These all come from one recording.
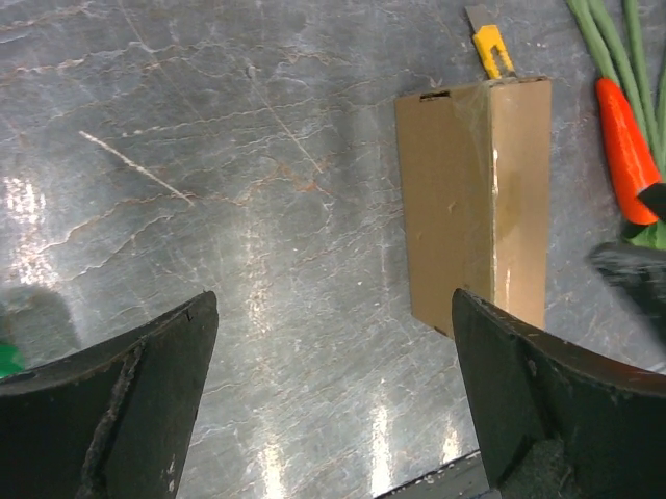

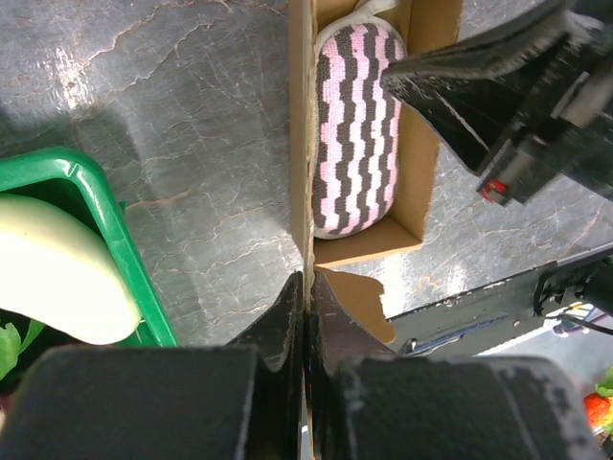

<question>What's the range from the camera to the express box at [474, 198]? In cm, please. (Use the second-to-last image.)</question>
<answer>about 25.3 centimetres</answer>
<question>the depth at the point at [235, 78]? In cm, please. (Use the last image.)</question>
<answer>about 23.8 centimetres</answer>
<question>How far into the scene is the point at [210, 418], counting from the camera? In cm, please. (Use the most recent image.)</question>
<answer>about 3.0 centimetres</answer>
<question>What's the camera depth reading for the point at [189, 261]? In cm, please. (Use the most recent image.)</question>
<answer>about 28.3 centimetres</answer>
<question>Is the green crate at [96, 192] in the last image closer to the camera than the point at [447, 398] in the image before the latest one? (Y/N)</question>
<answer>Y</answer>
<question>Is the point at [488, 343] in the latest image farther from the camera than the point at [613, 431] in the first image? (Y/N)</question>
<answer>Y</answer>
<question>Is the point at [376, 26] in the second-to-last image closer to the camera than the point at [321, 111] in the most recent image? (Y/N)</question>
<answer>N</answer>
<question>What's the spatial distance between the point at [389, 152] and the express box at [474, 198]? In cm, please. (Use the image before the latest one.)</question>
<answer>about 8.3 centimetres</answer>
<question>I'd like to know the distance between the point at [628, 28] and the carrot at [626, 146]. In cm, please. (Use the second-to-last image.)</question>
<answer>about 11.6 centimetres</answer>
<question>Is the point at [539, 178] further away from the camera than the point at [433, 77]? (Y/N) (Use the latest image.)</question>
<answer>N</answer>
